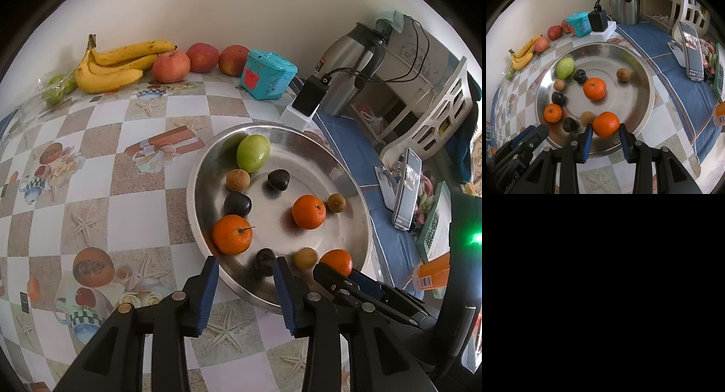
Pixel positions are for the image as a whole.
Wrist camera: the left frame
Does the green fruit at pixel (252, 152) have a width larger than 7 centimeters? No.
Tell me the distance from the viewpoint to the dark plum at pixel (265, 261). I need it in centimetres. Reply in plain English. Around 16.9 centimeters.
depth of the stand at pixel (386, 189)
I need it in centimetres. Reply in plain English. I'd say 31.9 centimeters.
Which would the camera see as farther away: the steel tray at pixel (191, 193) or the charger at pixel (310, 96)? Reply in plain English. That would be the charger.
